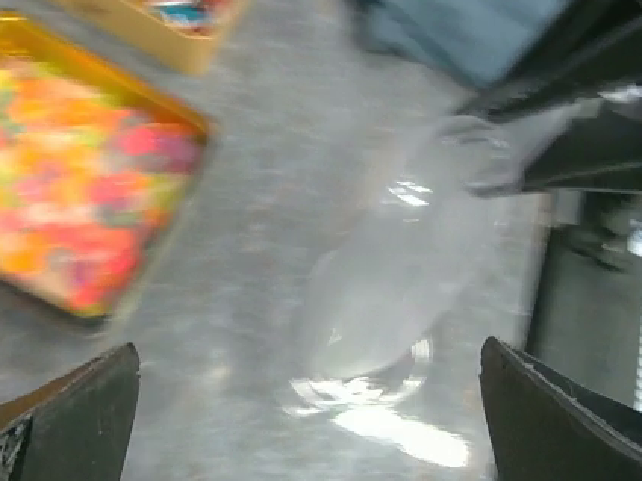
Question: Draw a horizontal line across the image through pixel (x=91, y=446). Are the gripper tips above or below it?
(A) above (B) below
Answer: A

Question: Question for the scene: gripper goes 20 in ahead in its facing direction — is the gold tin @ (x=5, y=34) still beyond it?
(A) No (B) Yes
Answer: A

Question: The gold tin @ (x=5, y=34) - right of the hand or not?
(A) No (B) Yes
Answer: A

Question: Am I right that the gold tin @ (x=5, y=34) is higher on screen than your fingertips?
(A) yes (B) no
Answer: A

